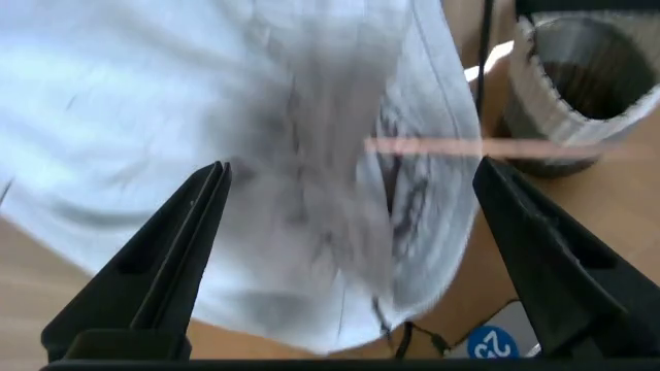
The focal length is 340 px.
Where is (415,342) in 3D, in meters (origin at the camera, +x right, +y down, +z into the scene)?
(0.257, 0.470, 0.982)

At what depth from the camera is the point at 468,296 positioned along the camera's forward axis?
98.9cm

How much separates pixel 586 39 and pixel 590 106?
0.20 meters

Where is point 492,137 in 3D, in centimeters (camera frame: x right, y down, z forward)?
(53.1, -14.8, 108.0)

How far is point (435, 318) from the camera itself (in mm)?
987

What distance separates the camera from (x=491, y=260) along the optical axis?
1014mm

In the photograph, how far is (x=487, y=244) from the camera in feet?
3.38

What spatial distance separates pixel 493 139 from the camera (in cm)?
107.2

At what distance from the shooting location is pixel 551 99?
0.69 metres

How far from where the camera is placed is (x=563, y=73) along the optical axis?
1011 mm

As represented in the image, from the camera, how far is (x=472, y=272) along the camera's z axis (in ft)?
3.32

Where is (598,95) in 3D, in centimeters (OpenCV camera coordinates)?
(81.3, -26.4, 99.9)

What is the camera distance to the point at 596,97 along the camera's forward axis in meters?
1.00
